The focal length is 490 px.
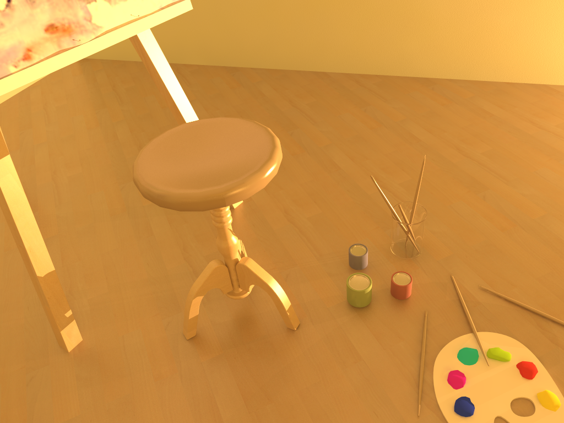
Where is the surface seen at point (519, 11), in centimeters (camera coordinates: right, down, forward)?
(107, -90, 220)

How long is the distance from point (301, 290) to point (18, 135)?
185 centimetres

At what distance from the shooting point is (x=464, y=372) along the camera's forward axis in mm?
1223

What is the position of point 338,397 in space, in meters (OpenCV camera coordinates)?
(0.14, 0.46, 1.21)

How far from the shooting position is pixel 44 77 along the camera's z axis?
10.2 feet

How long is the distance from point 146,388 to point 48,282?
39 centimetres

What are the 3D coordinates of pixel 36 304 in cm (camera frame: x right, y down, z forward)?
(-79, 30, 157)

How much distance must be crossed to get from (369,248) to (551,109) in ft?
3.96

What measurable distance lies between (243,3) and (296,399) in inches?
84.9

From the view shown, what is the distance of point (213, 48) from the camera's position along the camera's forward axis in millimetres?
2887

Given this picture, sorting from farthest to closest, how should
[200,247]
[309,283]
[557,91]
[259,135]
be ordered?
[557,91], [200,247], [309,283], [259,135]

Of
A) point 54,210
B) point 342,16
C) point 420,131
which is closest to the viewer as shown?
point 54,210

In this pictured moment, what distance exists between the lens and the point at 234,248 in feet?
4.24

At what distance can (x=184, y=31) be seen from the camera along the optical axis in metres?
2.89

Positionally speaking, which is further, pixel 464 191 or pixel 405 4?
pixel 405 4

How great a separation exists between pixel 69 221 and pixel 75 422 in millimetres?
874

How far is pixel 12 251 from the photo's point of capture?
178 cm

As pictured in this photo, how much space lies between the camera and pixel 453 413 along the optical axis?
1146mm

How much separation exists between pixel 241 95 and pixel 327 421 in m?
1.85

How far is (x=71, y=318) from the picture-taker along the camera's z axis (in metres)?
1.40

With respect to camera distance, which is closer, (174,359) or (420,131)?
(174,359)

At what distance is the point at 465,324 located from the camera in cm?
134

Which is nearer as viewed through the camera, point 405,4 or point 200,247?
point 200,247
